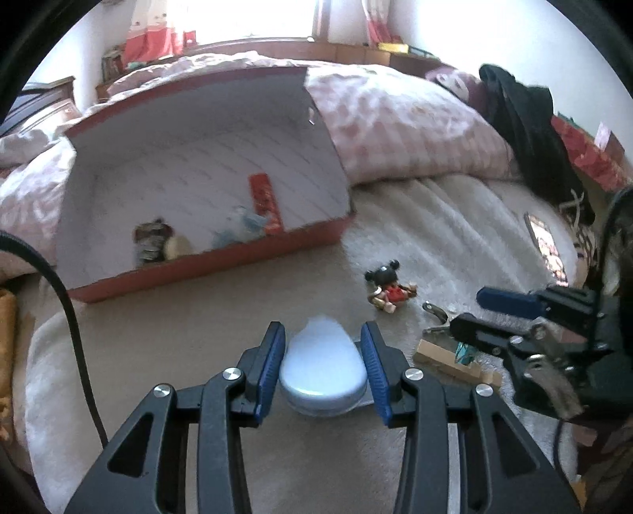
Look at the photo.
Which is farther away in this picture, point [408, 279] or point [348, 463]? point [408, 279]
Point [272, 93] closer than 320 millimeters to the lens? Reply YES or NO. YES.
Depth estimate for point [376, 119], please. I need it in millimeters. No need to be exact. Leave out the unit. 277
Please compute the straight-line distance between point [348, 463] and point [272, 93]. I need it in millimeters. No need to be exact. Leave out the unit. 320
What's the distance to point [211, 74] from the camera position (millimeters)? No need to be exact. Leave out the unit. 156
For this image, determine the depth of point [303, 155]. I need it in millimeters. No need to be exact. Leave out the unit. 250
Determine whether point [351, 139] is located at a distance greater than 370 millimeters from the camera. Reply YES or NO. NO.
